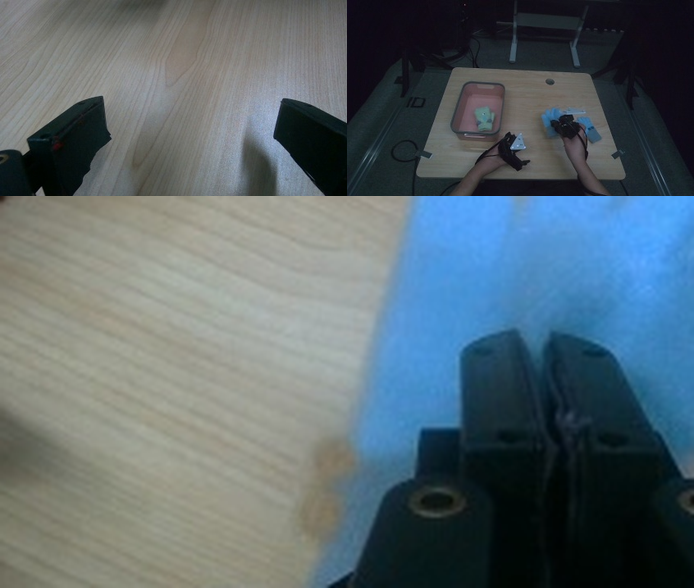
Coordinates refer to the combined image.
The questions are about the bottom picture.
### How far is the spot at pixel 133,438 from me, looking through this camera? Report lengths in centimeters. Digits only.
21.1

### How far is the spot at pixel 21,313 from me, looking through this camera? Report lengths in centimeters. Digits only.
24.1

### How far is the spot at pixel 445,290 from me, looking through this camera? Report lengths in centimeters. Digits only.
20.8

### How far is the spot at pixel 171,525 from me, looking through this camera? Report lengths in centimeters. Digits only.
19.6

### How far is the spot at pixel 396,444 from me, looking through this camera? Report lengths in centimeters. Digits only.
19.0

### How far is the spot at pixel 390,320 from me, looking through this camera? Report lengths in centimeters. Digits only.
20.8

